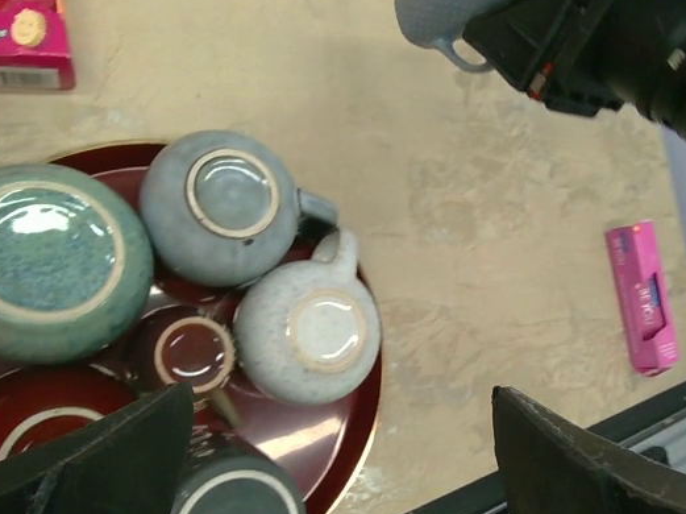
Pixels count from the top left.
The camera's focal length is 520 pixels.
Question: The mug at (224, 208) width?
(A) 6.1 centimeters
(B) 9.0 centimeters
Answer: B

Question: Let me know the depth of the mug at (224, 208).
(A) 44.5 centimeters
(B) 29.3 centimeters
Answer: B

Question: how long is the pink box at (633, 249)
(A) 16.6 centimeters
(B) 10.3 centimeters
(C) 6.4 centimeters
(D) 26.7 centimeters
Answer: A

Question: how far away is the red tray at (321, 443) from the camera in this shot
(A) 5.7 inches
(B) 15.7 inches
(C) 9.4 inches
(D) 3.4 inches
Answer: B

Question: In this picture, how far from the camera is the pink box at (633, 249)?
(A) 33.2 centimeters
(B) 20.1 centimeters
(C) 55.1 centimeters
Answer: C

